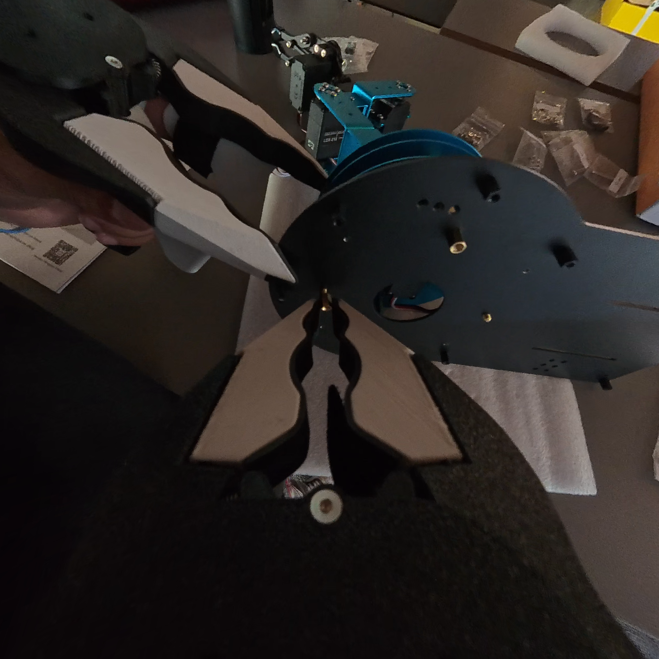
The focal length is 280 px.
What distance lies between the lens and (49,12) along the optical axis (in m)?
0.110

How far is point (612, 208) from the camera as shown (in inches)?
12.06

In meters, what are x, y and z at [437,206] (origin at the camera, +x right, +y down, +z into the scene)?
(0.043, -0.049, 0.110)

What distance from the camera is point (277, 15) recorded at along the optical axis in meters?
0.383

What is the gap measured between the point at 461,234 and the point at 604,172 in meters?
0.360

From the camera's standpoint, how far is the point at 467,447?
6.6 centimetres

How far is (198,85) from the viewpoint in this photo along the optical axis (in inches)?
5.56

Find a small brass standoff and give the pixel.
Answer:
[324,301]

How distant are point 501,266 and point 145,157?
0.534 ft

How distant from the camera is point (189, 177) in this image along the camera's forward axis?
0.119 meters

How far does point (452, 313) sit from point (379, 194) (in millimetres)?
91

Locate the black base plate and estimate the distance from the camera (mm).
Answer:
(463, 285), 145 mm

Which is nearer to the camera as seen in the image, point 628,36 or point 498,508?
point 498,508

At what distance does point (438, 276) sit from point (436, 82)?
37.6 centimetres

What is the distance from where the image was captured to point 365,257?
0.434 ft

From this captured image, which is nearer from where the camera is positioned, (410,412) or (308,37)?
(410,412)

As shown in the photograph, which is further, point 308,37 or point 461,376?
point 308,37

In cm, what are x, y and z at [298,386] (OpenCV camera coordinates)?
(-1.0, 1.7, 8.5)

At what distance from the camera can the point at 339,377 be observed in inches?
8.69
